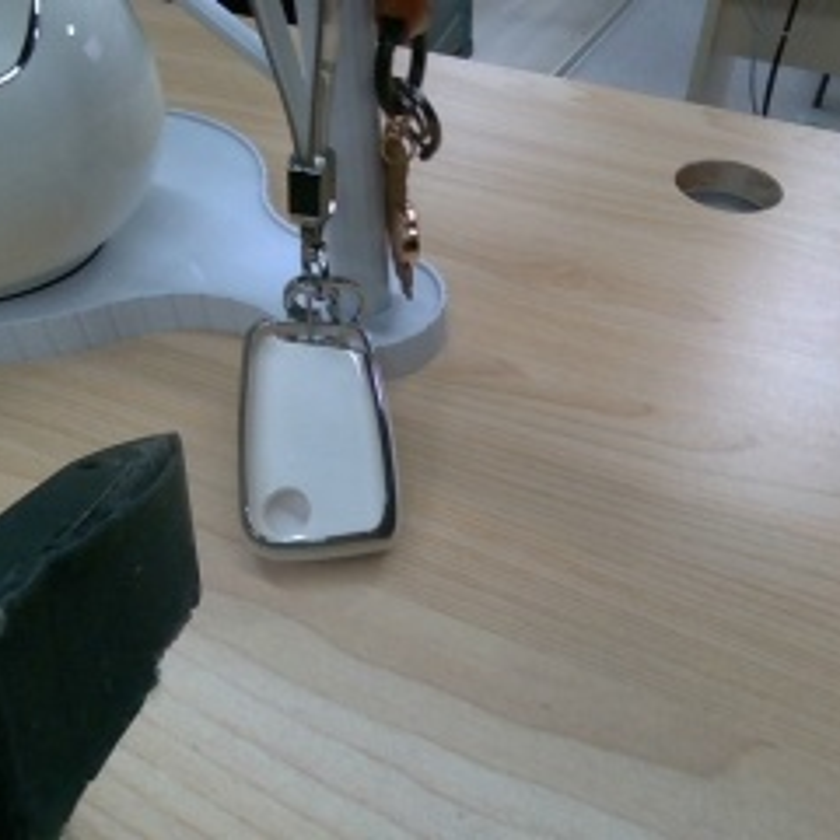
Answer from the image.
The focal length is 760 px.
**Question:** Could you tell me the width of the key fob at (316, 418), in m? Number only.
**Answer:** 0.038

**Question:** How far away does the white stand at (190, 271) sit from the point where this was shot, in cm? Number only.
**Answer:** 26.8

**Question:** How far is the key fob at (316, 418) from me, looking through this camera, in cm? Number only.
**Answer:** 20.4

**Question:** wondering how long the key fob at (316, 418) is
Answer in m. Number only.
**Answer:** 0.066

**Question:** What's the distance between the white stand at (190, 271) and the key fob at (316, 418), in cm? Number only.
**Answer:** 10.2

